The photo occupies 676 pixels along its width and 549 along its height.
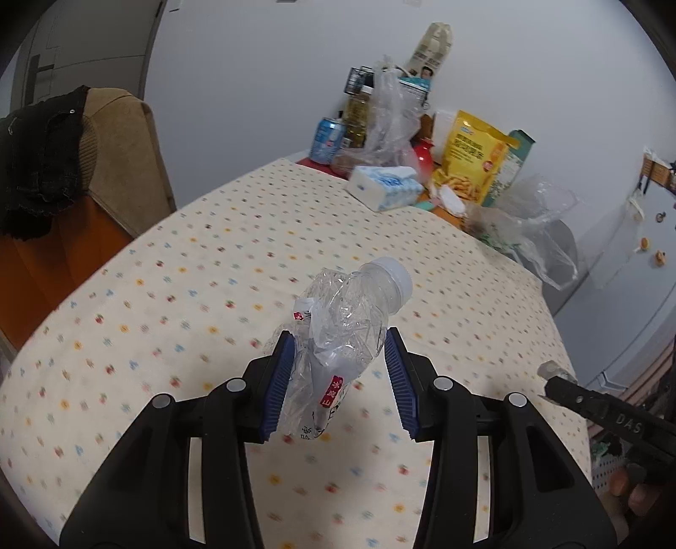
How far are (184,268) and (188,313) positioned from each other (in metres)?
0.057

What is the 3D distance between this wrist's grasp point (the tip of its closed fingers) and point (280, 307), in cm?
11.3

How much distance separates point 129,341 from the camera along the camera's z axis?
0.487ft

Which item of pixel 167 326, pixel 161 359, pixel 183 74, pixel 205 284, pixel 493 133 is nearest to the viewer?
pixel 161 359

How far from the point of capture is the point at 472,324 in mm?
299

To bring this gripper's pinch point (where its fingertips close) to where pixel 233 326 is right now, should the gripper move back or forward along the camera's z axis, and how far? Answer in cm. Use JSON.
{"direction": "forward", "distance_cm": 6.9}

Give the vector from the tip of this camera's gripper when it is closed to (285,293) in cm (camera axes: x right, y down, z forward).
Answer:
(-5.0, -1.3, 11.6)

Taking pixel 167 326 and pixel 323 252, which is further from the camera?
pixel 323 252

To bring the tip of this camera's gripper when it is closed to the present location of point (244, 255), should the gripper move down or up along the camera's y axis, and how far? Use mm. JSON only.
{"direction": "up", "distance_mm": 52}

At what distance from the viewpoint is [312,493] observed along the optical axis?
120mm

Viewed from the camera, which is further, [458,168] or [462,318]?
[458,168]

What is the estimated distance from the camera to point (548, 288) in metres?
0.817

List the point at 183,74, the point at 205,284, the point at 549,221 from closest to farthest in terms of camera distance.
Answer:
1. the point at 205,284
2. the point at 549,221
3. the point at 183,74

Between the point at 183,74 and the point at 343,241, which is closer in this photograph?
the point at 343,241

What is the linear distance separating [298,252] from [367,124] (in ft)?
1.571

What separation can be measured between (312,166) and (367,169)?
0.176 meters

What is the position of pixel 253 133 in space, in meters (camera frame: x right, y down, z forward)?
(-0.360, -0.587, 0.957)

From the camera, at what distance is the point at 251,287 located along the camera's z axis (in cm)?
23.8

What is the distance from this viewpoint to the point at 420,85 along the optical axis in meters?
0.633

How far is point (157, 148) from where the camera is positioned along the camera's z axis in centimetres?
35.7

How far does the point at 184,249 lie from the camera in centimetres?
24.4

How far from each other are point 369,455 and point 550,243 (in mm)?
592

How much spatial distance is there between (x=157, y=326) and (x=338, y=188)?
16.25 inches

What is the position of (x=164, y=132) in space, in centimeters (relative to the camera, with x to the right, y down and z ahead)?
(-93.6, -75.0, 102.6)

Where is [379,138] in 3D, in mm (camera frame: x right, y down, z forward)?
(101, -318, 562)

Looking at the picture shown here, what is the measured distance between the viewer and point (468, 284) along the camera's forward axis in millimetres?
376

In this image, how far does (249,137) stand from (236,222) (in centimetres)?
87.6
